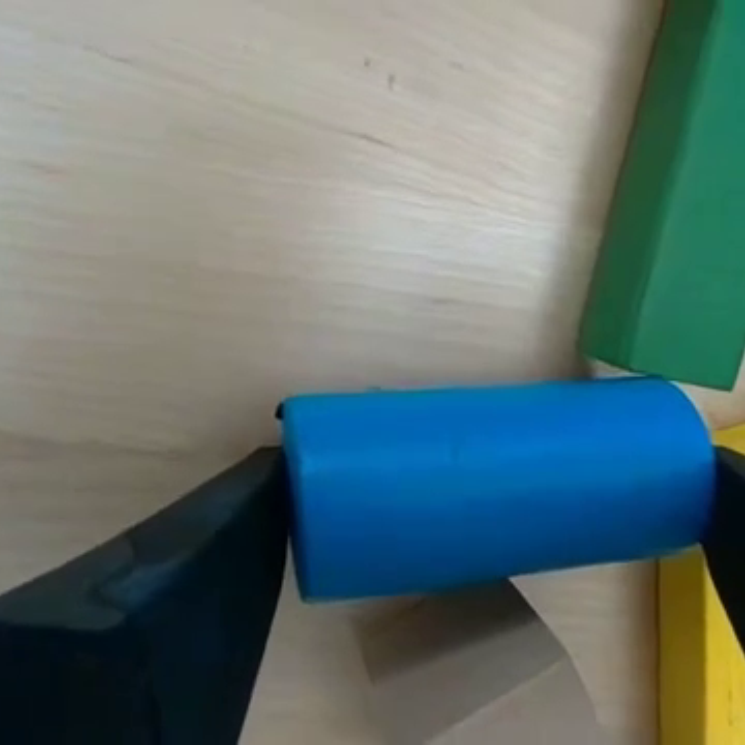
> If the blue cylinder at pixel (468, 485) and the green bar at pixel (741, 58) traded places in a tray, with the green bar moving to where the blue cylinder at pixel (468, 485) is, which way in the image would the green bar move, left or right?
Left.
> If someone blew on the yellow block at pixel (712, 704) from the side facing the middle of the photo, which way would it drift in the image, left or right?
Right.
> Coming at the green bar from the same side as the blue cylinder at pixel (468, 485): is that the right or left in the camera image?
Left.
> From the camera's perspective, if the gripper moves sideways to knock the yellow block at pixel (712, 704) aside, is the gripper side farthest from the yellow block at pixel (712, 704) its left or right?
Left.
